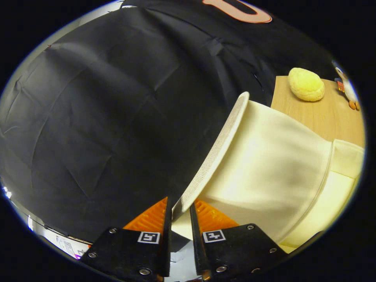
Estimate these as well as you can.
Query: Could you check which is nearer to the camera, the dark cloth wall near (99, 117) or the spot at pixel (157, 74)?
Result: The dark cloth wall near (99, 117)
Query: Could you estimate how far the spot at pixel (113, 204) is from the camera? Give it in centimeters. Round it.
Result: About 49 centimeters
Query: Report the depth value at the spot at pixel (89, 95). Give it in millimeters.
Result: About 393 millimeters
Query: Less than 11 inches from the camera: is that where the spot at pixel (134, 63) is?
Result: No
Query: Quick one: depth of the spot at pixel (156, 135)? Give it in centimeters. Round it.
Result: About 60 centimeters
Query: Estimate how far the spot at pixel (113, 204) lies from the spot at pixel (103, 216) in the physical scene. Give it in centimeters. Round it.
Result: About 11 centimeters
